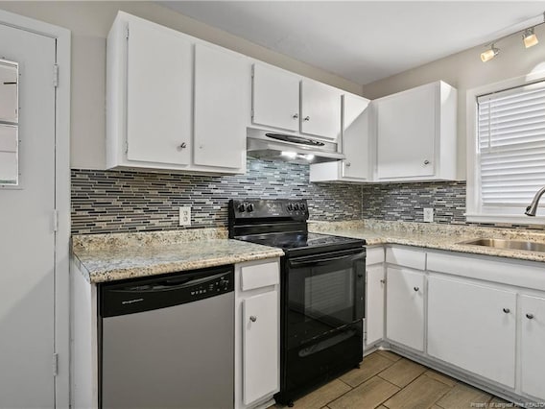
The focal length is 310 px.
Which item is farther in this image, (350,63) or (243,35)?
(350,63)

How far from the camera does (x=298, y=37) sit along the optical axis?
235cm

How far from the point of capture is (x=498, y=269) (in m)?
1.84

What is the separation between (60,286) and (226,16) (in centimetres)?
195

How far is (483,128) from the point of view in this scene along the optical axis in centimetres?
252

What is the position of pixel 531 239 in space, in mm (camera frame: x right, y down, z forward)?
(1819, 247, 2209)

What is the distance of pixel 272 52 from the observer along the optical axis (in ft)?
8.42

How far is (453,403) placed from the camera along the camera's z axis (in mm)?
1831

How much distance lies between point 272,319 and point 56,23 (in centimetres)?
201

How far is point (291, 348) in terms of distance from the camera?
180 cm

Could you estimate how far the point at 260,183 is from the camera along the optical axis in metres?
2.50

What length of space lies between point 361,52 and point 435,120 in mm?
822

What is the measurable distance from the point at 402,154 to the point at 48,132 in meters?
2.54

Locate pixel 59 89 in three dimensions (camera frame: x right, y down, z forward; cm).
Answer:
(-115, -62, 164)

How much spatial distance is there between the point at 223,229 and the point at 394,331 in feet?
4.97

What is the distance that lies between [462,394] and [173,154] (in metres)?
2.27

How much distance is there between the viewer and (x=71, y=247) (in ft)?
5.47

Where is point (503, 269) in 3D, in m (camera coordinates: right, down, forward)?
(1.34, 0.38, 1.82)

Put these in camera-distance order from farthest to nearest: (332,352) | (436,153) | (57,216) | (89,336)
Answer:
(436,153) > (332,352) > (57,216) > (89,336)

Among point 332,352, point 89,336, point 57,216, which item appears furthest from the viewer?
point 332,352

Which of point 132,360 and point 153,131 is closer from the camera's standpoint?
point 132,360

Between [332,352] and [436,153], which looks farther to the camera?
[436,153]

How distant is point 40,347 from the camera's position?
160 cm
